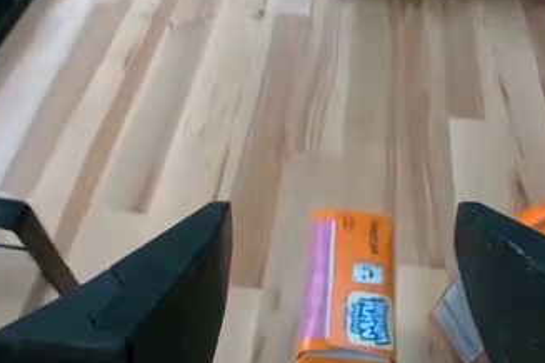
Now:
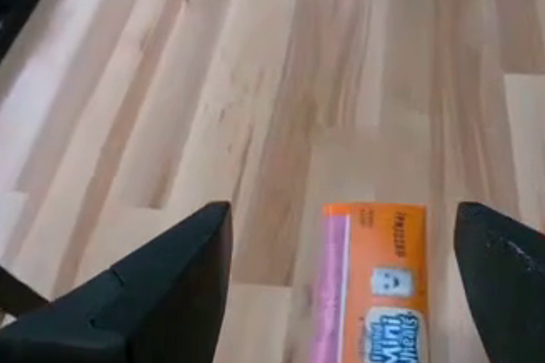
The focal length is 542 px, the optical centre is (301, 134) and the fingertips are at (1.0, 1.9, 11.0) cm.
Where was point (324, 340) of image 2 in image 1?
[313, 315]
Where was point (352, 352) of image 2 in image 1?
[337, 324]
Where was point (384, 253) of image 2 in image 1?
[362, 251]
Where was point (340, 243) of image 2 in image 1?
[327, 242]
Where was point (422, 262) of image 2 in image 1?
[391, 260]
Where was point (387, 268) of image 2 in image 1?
[364, 263]
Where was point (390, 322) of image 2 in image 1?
[366, 304]
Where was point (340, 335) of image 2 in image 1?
[328, 311]
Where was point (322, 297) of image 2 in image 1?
[311, 284]
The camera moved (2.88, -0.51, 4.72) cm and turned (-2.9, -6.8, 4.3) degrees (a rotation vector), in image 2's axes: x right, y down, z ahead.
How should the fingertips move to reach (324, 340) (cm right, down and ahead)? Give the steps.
In image 1: (313, 315)
Lens distortion: small
With the camera's turn undone = (313, 315) rotated by (2.9, 6.8, -4.3) degrees = (390, 283)
Parallax in x = 390 - 324 = 66 px
Pixels from centre = 390 - 301 = 89 px
Depth = (focal length × move right - pixels from centre × move ahead) / parallax = (542 × 2.88 - 89 × 4.72) / 66 = (1560.96 - 420.08) / 66 = 1140.88 / 66 = 17.3 cm
Right of the camera = (x - centre x) × depth / focal length = (324 - 301) × 17.3 / 542 = 0.7 cm
Down from the camera = (y - centre y) × depth / focal length = (340 - 134) × 17.3 / 542 = 6.6 cm
Offset = (right, down, depth) - fingertips = (0.7, 6.6, 17.3) - (1.0, 1.9, 11.0) = (-0.3, 4.7, 6.3) cm
Would closing now pinch that exact spot? no
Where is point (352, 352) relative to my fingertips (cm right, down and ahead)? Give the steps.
In image 1: (337, 324)
Lens distortion: small
With the camera's turn undone = (337, 324) rotated by (2.9, 6.8, -4.3) degrees = (415, 291)
Parallax in x = 415 - 352 = 63 px
Pixels from centre = 415 - 301 = 114 px
Depth = (focal length × move right - pixels from centre × move ahead) / parallax = (542 × 2.88 - 114 × 4.72) / 63 = (1560.96 - 538.08) / 63 = 1022.88 / 63 = 16.2 cm
Right of the camera = (x - centre x) × depth / focal length = (352 - 301) × 16.2 / 542 = 1.5 cm
Down from the camera = (y - centre y) × depth / focal length = (352 - 134) × 16.2 / 542 = 6.5 cm
Offset = (right, down, depth) - fingertips = (1.5, 6.5, 16.2) - (1.0, 1.9, 11.0) = (0.5, 4.6, 5.2) cm
Would closing now pinch that exact spot? no
